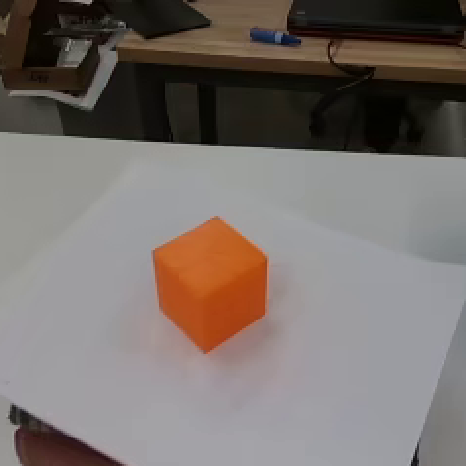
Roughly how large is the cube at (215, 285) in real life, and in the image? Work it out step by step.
Physical span ≈ 7.1 cm
Endpoints: (182, 235), (244, 328)
Span in the image = √((244 - 182)² + (328 - 235)²) = 112 px
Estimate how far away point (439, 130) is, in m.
2.40
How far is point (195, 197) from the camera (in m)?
0.48
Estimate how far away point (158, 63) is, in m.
1.27
